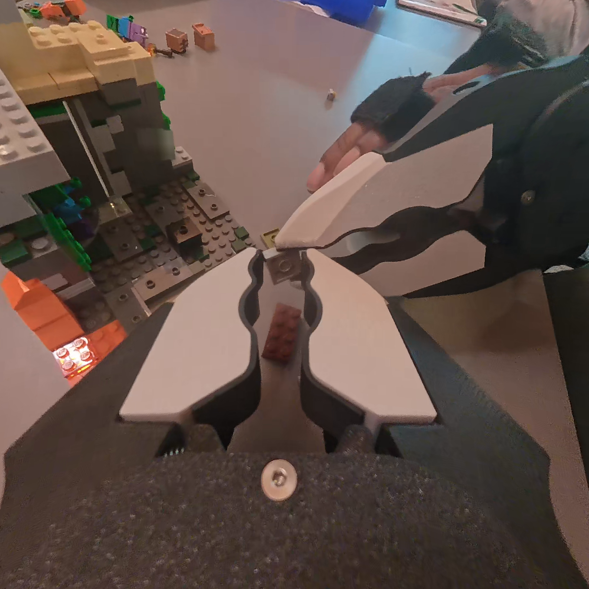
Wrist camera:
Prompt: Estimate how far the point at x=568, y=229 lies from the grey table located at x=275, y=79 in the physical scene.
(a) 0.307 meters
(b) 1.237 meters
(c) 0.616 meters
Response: (a)

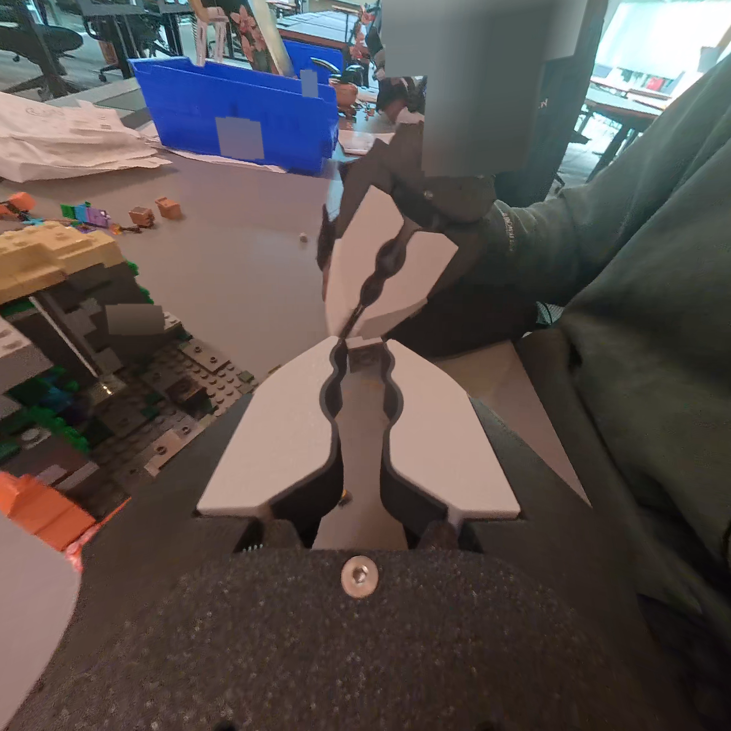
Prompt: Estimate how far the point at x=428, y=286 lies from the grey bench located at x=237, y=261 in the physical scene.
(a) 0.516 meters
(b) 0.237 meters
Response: (b)

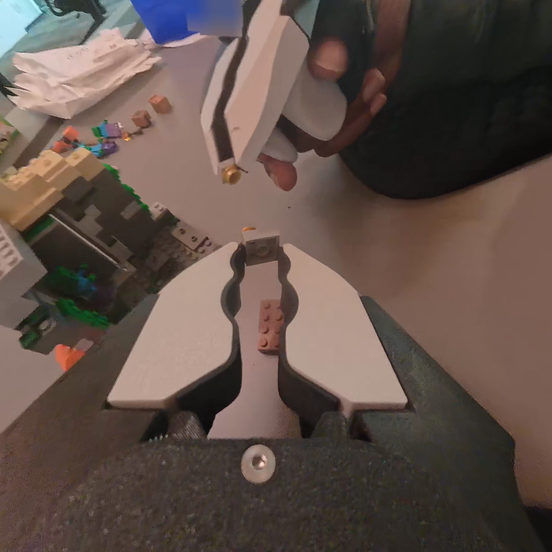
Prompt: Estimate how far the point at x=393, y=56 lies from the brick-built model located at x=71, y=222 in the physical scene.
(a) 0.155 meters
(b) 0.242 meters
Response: (b)

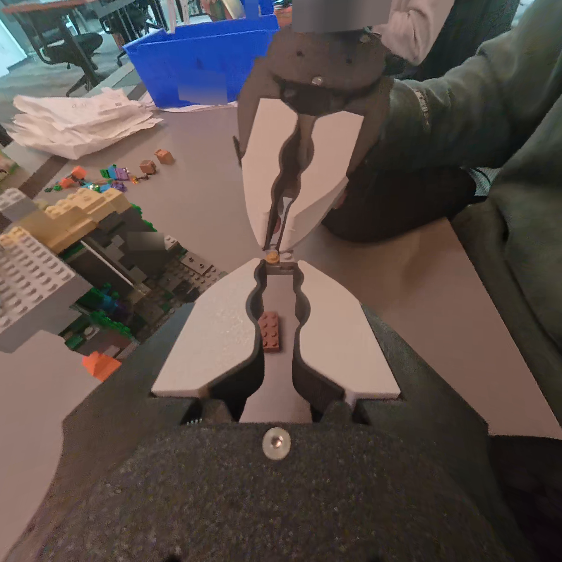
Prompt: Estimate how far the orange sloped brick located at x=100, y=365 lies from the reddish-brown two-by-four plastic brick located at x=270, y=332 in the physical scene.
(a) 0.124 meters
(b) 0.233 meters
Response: (a)

